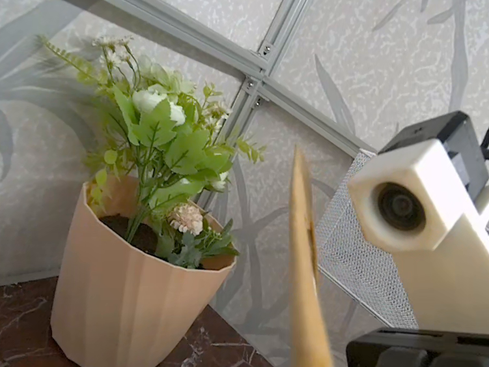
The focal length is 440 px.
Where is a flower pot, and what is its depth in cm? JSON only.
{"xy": [129, 302], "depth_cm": 48.7}
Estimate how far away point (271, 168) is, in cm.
82.7
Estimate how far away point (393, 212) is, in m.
0.159
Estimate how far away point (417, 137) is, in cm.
15.9
